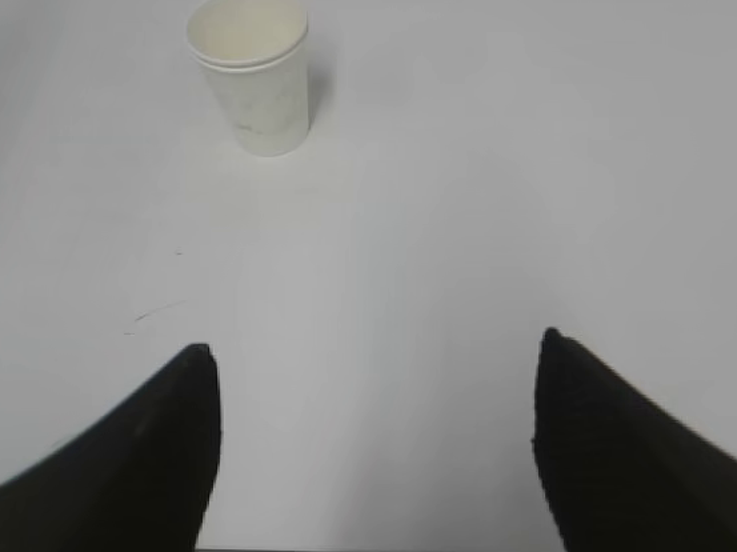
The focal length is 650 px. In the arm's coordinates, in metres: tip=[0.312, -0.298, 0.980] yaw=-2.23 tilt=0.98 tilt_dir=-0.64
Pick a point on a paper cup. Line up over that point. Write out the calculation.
Paper cup: at (252, 68)
Spot straight below the gripper: (385, 542)
Gap right in the image ≈ -0.071 m
Gap up in the image ≈ 0.240 m
Image right, in the arm's axes = (cos(yaw), sin(yaw)) = (cos(-2.23), sin(-2.23)) = (-0.612, -0.790)
Image up, in the arm's axes = (-sin(yaw), cos(yaw)) = (0.790, -0.612)
Move = gap right · image right + gap up · image up = -0.071 · (-0.612, -0.790) + 0.240 · (0.790, -0.612) = (0.233, -0.091) m
Goal = tip + move = (0.312, -0.298) + (0.233, -0.091) = (0.545, -0.389) m
Length of the move = √(0.233² + (-0.091)²) = 0.250 m
Lined up to begin with (within 0.02 m)? 0.250 ≥ 0.02, so no
